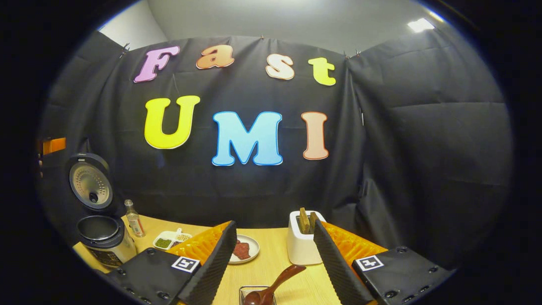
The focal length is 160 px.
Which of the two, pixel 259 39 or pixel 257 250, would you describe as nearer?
pixel 257 250

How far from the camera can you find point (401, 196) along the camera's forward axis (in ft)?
1.90

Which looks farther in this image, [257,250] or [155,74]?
[155,74]

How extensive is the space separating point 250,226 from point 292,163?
1.560 feet

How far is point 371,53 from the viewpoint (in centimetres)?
75.7

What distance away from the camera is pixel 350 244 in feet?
0.28

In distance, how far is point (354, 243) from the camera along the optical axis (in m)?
0.09

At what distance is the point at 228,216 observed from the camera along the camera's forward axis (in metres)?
0.79

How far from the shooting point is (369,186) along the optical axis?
0.82m

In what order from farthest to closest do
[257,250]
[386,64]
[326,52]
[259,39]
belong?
[326,52] → [259,39] → [386,64] → [257,250]

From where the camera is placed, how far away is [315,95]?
938 mm

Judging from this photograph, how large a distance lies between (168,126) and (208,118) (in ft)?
0.78

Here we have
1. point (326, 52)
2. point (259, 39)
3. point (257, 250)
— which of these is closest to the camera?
point (257, 250)

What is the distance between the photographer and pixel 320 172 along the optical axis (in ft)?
2.98

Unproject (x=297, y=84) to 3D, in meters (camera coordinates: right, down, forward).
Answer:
(0.166, -0.485, 0.916)

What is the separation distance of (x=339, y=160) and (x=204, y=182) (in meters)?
0.79

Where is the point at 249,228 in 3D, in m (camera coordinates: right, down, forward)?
(-0.127, 0.488, 0.811)

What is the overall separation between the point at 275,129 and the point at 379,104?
662mm

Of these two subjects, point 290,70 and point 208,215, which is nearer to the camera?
point 208,215

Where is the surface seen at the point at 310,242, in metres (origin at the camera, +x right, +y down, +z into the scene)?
(0.109, 0.284, 0.372)

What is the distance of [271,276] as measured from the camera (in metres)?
0.35

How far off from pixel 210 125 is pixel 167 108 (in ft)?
0.97

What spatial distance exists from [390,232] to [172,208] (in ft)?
3.95
